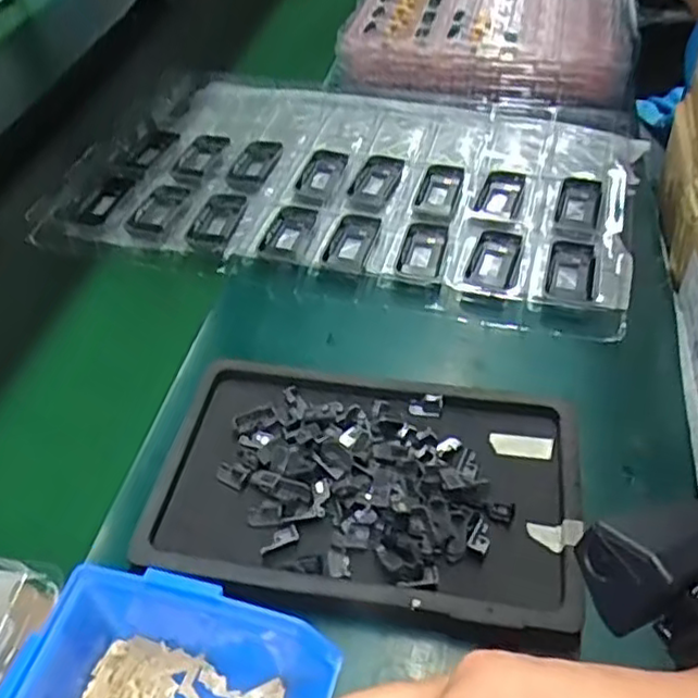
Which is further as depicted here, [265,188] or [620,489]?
[265,188]

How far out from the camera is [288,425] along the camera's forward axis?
45.2 cm

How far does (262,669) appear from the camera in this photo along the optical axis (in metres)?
0.36

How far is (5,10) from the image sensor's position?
1044mm

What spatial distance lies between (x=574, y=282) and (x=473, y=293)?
85mm

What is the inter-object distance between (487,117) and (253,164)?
0.24 meters

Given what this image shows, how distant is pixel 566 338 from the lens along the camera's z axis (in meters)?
0.52

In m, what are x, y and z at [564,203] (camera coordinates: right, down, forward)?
(0.194, -0.130, 0.631)

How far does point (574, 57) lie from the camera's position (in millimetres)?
716

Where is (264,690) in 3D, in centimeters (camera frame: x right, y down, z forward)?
(-4.2, 17.2, 35.4)

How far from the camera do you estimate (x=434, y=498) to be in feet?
1.32

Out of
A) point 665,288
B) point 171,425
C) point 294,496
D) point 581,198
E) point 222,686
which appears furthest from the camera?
point 581,198

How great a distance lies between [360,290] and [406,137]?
0.22 m

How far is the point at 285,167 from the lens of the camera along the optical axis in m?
0.66

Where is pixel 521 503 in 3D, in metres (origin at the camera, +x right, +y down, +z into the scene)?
(0.102, 0.091, 0.415)

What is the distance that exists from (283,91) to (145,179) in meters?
0.18

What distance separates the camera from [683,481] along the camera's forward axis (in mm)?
436

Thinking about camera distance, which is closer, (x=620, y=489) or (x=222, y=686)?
(x=222, y=686)

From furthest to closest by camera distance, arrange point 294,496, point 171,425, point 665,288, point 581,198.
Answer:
point 581,198, point 665,288, point 171,425, point 294,496

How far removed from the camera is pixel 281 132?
699 millimetres

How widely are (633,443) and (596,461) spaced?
3.0cm
